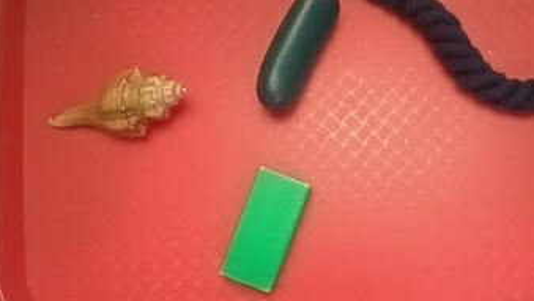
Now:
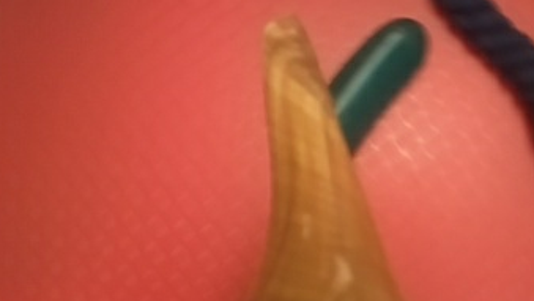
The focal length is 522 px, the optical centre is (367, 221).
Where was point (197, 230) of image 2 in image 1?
[196, 174]
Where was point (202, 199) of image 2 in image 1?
[195, 150]
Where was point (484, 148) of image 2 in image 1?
[397, 68]
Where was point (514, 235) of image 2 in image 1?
[435, 127]
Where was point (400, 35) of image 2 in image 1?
out of view
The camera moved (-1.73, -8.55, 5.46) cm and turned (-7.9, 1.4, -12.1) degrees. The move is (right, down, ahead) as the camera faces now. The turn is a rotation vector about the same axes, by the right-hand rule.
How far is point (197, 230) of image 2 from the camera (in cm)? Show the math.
In image 1: (196, 174)
Lens distortion: small
Corrected for the turn = (196, 174) rotated by (7.9, -1.4, 12.1) degrees = (199, 62)
Parallax in y = 62 - 230 = -168 px
Pixels from centre = 62 - 221 = -159 px
Depth = (focal length × move down - pixels from centre × move ahead) / parallax = (522 × (-8.55) - (-159) × 5.46) / (-168) = (-4463.1 - (-868.14)) / (-168) = -3594.96 / (-168) = 21.4 cm
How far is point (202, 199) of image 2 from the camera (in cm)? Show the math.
In image 1: (195, 150)
Lens distortion: small
Corrected for the turn = (195, 150) rotated by (7.9, -1.4, 12.1) degrees = (202, 37)
Parallax in y = 37 - 199 = -162 px
Pixels from centre = 37 - 221 = -184 px
Depth = (focal length × move down - pixels from centre × move ahead) / parallax = (522 × (-8.55) - (-184) × 5.46) / (-162) = (-4463.1 - (-1004.64)) / (-162) = -3458.46 / (-162) = 21.3 cm
